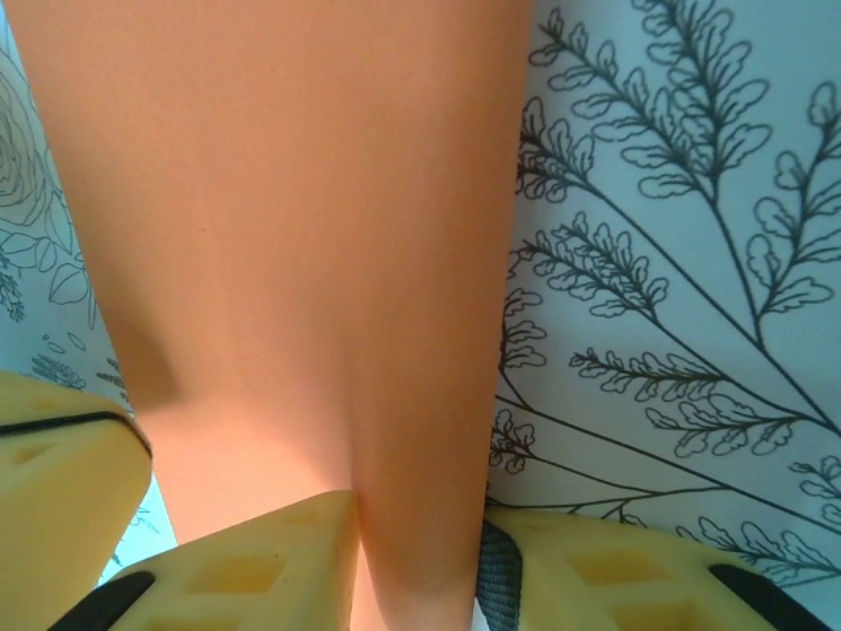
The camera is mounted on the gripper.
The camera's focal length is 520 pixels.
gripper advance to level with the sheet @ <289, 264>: 0.6 cm.
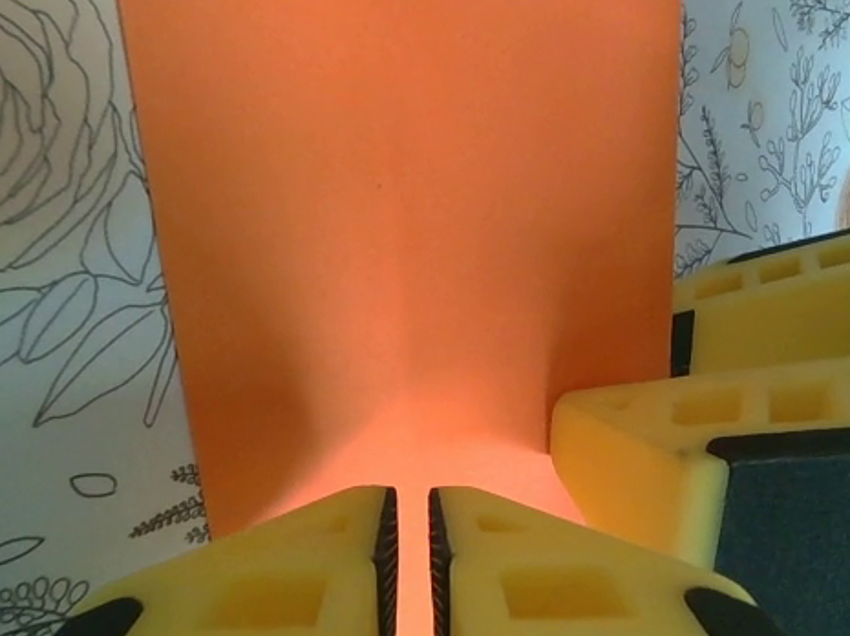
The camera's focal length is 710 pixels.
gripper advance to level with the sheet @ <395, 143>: 3.0 cm.
